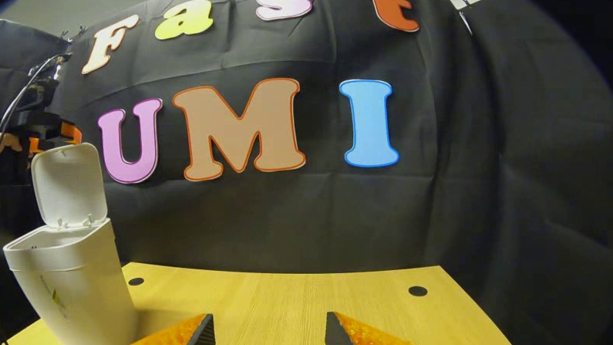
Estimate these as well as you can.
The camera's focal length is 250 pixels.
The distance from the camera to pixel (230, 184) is 689 mm.
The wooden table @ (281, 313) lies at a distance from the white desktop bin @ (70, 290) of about 441 mm.
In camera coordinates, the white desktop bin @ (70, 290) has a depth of 218 mm.
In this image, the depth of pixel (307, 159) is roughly 686 mm.
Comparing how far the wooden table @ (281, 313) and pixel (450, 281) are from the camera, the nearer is the wooden table @ (281, 313).
